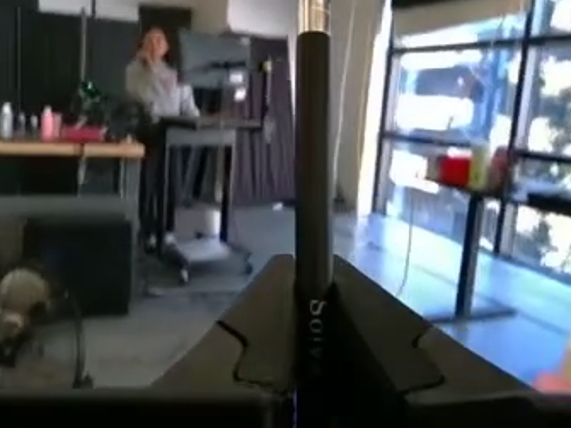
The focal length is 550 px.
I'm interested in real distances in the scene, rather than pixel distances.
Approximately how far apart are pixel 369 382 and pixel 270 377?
0.015 m

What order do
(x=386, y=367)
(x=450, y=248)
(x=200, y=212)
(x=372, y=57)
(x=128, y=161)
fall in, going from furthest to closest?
(x=372, y=57), (x=450, y=248), (x=200, y=212), (x=128, y=161), (x=386, y=367)

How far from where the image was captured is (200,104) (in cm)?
332.6

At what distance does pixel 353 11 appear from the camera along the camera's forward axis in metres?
4.842

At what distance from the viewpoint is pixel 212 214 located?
12.322ft

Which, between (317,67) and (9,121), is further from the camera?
(9,121)

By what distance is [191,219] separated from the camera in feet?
12.500

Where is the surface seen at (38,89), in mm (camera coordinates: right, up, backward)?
(-1787, 896, -3819)

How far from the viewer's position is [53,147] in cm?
249.9

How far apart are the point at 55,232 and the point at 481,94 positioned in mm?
3345

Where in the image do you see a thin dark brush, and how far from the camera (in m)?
(312, 74), 0.095 m

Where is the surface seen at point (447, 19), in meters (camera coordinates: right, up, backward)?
(1.328, 1.608, -4.552)

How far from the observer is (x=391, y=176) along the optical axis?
521.0 centimetres

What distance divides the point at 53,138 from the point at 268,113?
126.3 cm

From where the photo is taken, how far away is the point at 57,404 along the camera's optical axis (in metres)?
0.035

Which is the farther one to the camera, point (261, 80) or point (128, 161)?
point (261, 80)

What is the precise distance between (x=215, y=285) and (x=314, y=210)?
10.425 feet

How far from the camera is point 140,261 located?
3.317 metres
